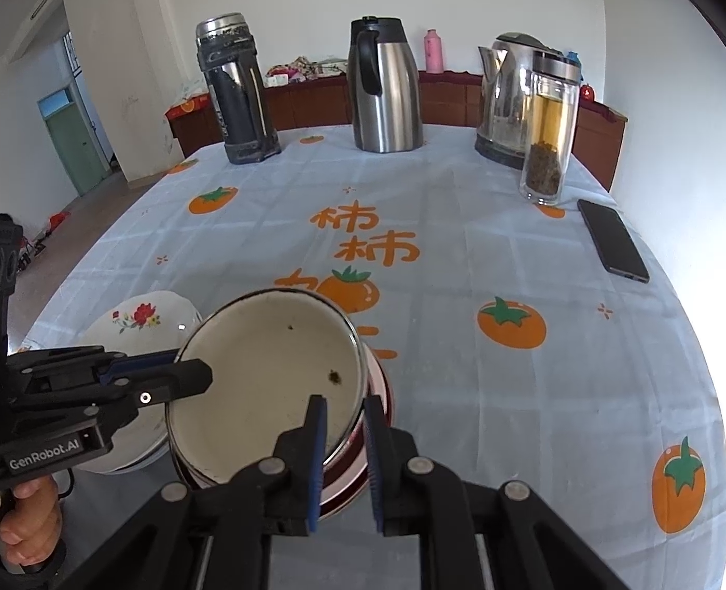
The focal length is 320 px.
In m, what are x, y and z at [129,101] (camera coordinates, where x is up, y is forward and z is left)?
(2.224, 2.283, 2.459)

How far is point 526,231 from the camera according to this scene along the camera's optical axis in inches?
13.31

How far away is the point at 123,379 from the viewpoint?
0.110 metres

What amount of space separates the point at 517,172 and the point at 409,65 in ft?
0.827

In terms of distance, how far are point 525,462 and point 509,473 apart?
1.4cm

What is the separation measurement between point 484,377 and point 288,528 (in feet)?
0.624

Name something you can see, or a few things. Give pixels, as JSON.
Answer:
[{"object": "striped bowl", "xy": [380, 391]}]

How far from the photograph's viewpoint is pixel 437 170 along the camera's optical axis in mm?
462

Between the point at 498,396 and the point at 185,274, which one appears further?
the point at 185,274

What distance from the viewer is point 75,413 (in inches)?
2.99

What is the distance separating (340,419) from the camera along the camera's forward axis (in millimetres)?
130

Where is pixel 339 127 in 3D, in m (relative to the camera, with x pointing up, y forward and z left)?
(0.398, 0.679, 0.049)

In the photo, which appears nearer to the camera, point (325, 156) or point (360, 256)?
point (360, 256)

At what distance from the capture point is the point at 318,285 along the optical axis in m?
0.297

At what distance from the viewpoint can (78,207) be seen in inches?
136.08

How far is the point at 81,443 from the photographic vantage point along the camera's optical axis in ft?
0.235

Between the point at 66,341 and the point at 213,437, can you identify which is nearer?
the point at 213,437

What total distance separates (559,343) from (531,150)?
28.3cm
